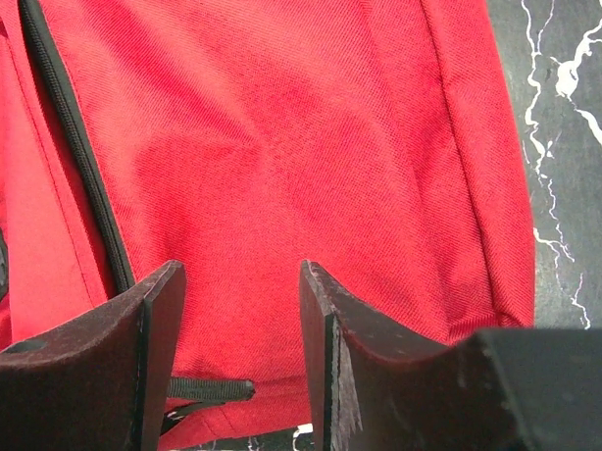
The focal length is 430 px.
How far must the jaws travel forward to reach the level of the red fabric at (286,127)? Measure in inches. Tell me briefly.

Roughly 3.1 inches ahead of the tips.

